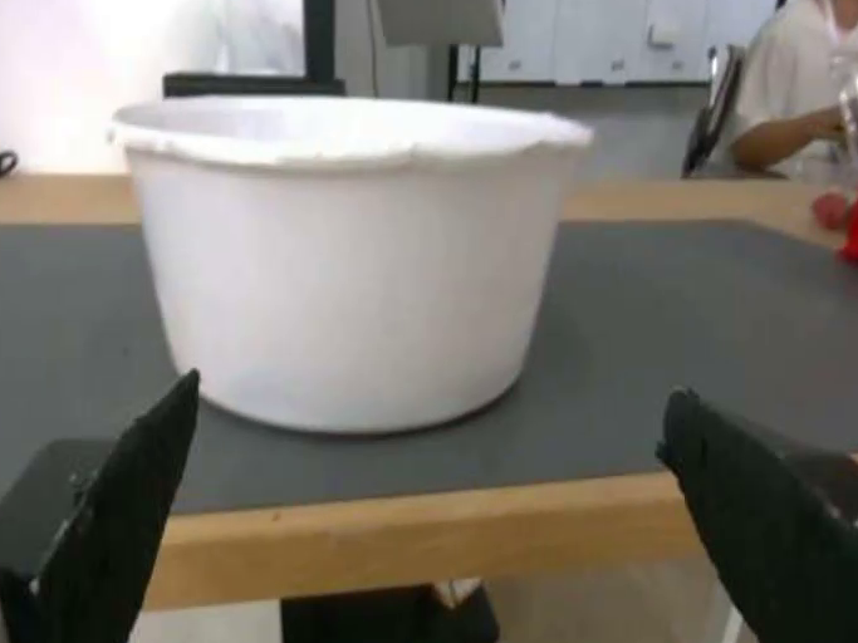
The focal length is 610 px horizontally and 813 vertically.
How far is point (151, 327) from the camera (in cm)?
37.0
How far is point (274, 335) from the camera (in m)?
0.256
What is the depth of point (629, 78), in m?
2.902
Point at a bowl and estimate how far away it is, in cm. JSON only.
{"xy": [346, 258], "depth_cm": 24.1}
